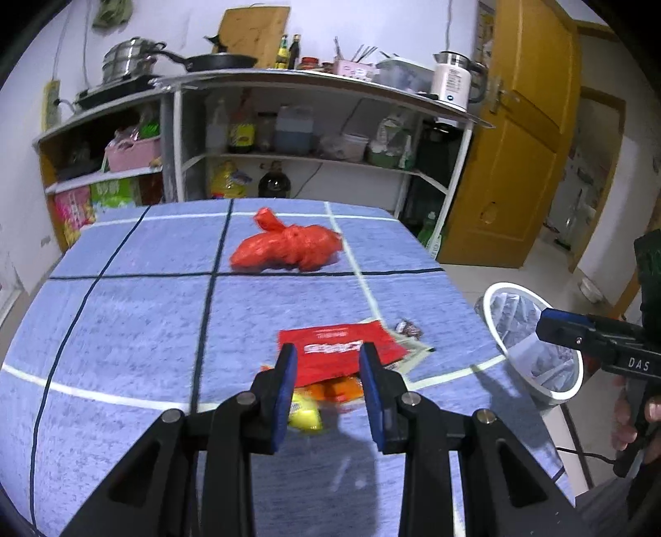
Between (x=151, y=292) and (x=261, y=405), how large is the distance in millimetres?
222

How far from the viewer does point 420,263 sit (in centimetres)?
34.4

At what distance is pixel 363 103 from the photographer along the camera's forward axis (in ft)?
3.219

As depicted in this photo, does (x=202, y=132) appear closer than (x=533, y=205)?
Yes

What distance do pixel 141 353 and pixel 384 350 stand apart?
0.200 m

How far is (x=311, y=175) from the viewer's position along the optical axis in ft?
3.891

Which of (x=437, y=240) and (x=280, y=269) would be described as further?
(x=437, y=240)

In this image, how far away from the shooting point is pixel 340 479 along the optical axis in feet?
0.416

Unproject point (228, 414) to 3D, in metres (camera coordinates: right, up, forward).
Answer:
(-0.030, -0.040, 0.066)

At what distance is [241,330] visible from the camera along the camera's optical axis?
21.1 centimetres

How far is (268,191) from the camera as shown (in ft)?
3.468

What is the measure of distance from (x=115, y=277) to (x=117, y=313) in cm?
6.5

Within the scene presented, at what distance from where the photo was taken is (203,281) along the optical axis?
25.0 centimetres

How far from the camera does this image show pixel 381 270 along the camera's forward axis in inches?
12.49

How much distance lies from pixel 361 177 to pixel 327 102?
0.429 metres

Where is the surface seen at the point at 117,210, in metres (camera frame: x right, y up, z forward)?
(-0.401, 0.139, 0.350)

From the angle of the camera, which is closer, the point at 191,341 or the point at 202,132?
the point at 191,341

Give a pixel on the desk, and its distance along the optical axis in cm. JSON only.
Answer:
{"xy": [124, 322], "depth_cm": 18.5}
